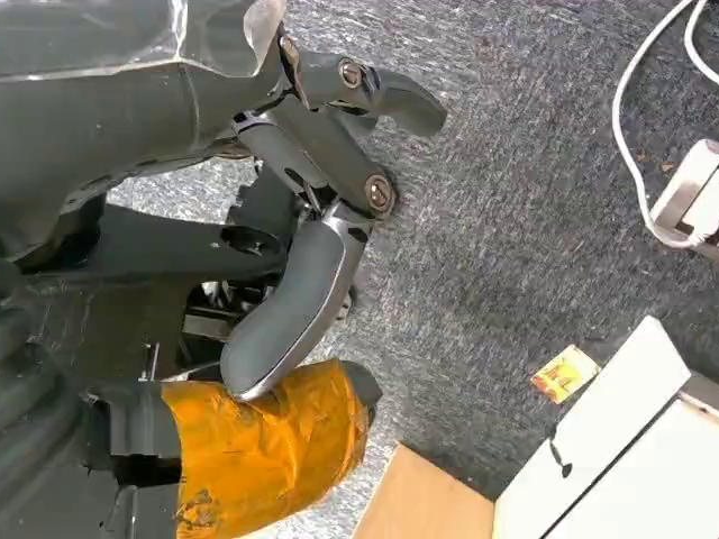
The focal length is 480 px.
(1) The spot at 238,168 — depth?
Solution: 78.2cm
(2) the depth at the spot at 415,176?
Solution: 67.4cm
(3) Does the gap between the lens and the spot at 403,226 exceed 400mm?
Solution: yep
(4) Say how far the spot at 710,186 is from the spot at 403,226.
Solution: 37.7cm
